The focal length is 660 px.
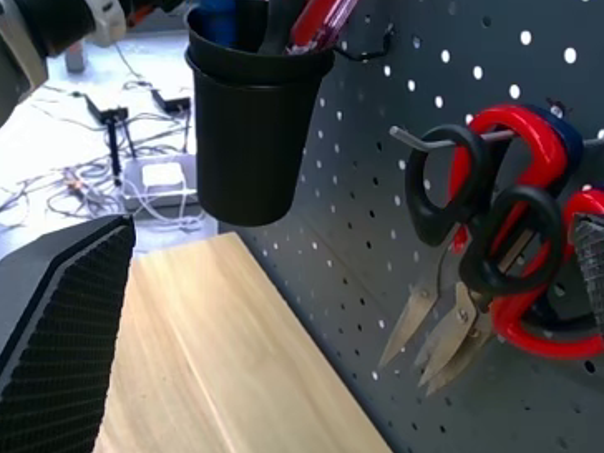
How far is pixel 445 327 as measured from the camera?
316mm

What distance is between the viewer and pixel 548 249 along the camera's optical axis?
0.736 feet

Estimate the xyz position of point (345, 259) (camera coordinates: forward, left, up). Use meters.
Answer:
(0.449, -0.030, -0.022)

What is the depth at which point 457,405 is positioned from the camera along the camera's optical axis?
14.42 inches

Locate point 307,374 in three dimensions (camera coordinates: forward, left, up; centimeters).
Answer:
(50.2, -0.4, -11.0)

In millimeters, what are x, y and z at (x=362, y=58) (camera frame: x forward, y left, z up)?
(347, -32, 90)

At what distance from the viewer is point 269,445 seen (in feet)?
1.473

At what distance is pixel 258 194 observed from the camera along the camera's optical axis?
0.376 m

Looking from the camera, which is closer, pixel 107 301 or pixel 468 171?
pixel 107 301

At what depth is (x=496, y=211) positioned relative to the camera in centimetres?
22.7

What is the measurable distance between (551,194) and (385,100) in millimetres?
147

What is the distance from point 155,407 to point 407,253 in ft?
0.723

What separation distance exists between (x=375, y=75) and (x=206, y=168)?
11.0 centimetres

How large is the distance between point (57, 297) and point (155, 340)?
46.6cm

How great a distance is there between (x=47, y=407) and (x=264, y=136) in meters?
0.283

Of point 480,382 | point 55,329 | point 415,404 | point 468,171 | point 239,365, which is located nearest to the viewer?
point 55,329

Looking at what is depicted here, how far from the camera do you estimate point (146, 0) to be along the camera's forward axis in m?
0.278

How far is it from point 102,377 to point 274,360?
0.431 meters

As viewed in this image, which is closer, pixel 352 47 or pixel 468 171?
pixel 468 171

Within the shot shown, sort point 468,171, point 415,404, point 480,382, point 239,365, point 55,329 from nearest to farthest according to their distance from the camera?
point 55,329
point 468,171
point 480,382
point 415,404
point 239,365

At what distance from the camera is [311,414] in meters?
0.471

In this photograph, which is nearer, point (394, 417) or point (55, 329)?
point (55, 329)

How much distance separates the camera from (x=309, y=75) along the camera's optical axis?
330mm
